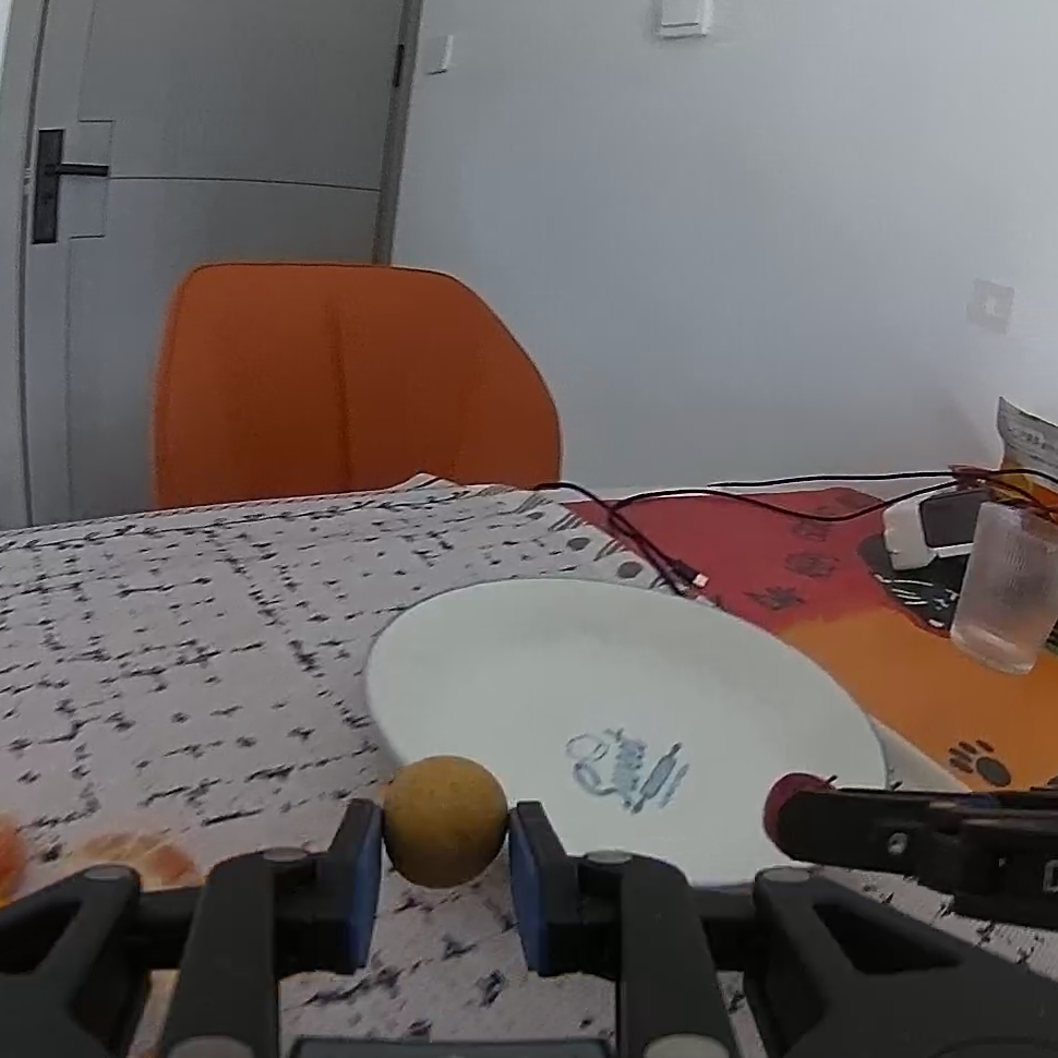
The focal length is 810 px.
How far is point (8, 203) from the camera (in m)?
1.238
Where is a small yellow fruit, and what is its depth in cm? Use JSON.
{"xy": [443, 803], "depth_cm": 14.0}
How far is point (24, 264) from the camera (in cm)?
131.7
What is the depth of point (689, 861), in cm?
27.0
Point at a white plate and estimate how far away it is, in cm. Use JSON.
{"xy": [649, 714], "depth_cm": 35.3}
